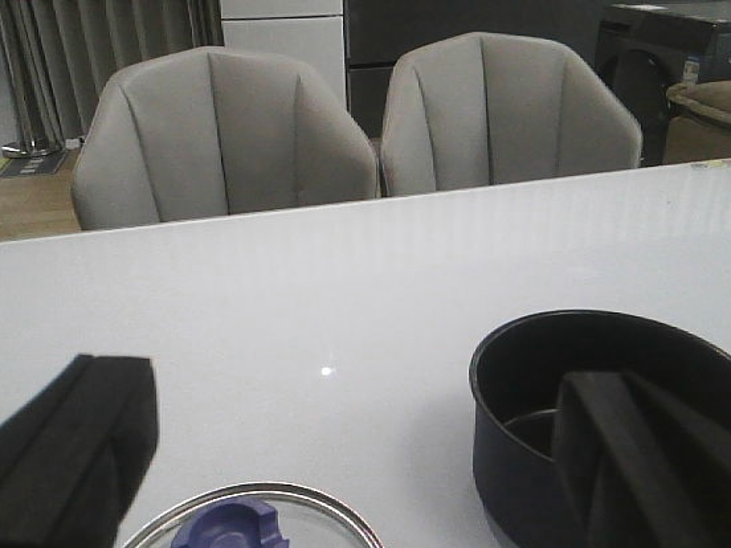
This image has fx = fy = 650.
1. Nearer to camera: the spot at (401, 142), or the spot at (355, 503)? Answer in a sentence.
The spot at (355, 503) sits closer.
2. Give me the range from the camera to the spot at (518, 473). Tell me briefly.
36.5 cm from the camera.
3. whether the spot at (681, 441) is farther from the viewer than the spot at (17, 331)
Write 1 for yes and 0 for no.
0
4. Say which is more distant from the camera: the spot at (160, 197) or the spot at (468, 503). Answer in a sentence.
It's the spot at (160, 197).
